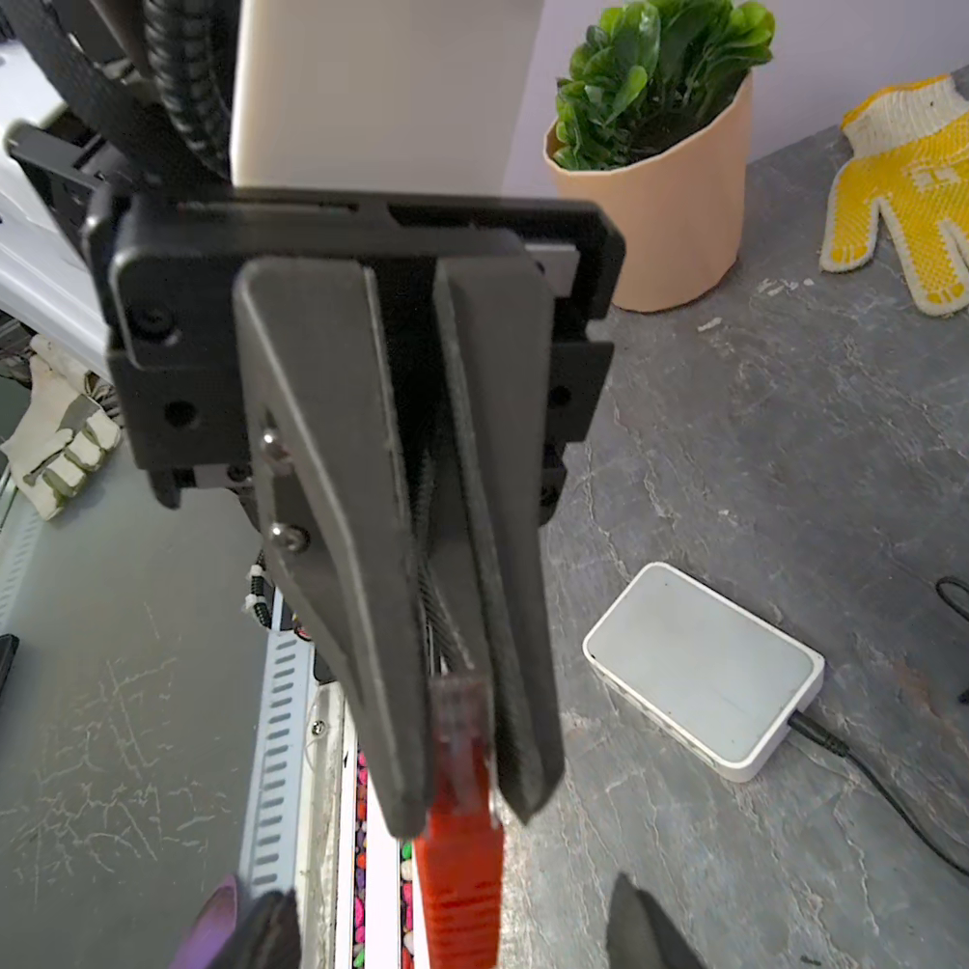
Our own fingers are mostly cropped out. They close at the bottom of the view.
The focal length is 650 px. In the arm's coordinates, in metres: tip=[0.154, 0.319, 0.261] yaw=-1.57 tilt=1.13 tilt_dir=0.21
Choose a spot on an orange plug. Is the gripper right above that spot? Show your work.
Orange plug: pixel (462, 721)
Going straight down, the gripper lands at: (448, 929)
Offset right in the image: about 0.009 m
Offset up in the image: about 0.022 m
Image right, in the arm's axes = (cos(yaw), sin(yaw)) = (cos(-1.57), sin(-1.57)) = (0.001, -1.000)
Image up, in the arm's axes = (-sin(yaw), cos(yaw)) = (1.000, 0.001)
Move = offset right * image right + offset up * image up = 0.009 * (0.001, -1.000) + 0.022 * (1.000, 0.001) = (0.022, -0.009) m
Goal = tip + move = (0.154, 0.319) + (0.022, -0.009) = (0.176, 0.310) m
Length of the move = sqrt(0.022^2 + (-0.009)^2) = 0.024 m
Lined up (within 0.02 m)? 0.024 >= 0.02, so no
